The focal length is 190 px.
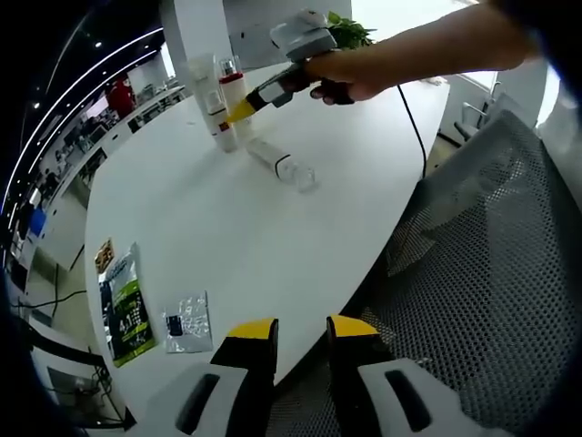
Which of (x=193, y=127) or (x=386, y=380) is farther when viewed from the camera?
(x=193, y=127)

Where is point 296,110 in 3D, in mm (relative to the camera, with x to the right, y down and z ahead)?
(-10, -276, 382)

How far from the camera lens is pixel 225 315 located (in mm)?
160

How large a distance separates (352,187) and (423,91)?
80.1 centimetres

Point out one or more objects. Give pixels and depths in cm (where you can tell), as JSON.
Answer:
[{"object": "clear bottle", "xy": [282, 165]}, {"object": "white round-edged table", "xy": [236, 228], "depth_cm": 21.4}, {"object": "green packet", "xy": [125, 309]}, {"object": "small clear sachet", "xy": [188, 322]}]

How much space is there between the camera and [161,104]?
2.574 metres

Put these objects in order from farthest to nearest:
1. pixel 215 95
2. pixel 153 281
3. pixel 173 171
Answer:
pixel 173 171 > pixel 215 95 > pixel 153 281

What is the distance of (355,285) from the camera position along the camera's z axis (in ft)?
0.547

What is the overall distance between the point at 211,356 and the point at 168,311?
0.236ft

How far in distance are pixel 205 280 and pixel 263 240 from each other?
0.077 m

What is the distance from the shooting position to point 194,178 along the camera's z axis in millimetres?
277

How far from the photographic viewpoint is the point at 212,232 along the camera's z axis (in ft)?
0.700

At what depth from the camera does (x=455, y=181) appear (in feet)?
0.567

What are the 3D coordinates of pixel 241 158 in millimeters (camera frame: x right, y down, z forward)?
(-96, -117, 289)

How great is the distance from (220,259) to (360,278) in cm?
14.4

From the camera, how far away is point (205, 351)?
0.140 m

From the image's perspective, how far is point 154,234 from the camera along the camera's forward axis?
0.223 meters
